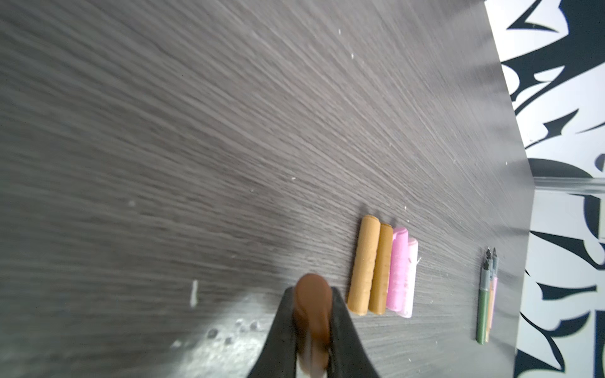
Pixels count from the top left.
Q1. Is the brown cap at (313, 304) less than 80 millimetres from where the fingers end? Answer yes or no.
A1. yes

